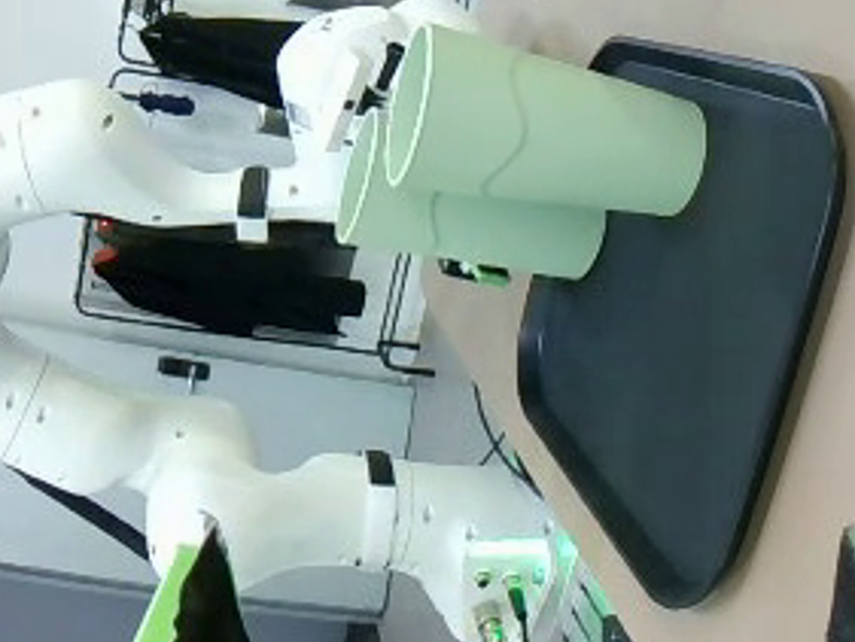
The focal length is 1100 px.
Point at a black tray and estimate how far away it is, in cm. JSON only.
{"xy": [661, 360], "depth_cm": 59.0}
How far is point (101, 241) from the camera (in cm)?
408.2
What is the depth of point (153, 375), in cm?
427.1
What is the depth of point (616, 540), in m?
0.579
